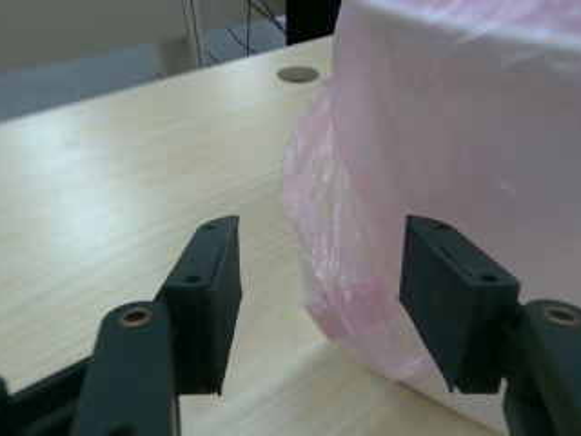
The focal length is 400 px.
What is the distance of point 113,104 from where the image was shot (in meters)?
0.401

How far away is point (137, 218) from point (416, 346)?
7.73 inches

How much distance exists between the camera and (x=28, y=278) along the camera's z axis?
230mm

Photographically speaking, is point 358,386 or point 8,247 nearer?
point 358,386

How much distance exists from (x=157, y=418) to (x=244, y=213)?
0.746 ft

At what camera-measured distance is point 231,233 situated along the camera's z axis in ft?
0.318

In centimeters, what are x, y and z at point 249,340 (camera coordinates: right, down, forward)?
(-2.1, 6.3, 20.1)

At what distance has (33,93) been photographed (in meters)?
1.897

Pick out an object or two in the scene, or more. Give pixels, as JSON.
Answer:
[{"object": "pink bag", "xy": [342, 238]}, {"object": "bin wall", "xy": [543, 182]}]

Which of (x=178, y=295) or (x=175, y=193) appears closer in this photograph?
(x=178, y=295)

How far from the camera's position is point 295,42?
5.245 feet

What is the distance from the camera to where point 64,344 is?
0.199 meters

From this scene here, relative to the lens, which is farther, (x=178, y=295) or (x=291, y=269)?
(x=291, y=269)

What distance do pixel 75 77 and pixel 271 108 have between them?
2.063 m

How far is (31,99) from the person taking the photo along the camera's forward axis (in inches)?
72.98

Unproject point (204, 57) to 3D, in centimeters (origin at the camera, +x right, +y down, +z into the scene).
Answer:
(-35.9, -66.8, 163.6)

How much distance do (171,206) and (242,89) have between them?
7.87 inches

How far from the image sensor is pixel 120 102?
1.331 feet
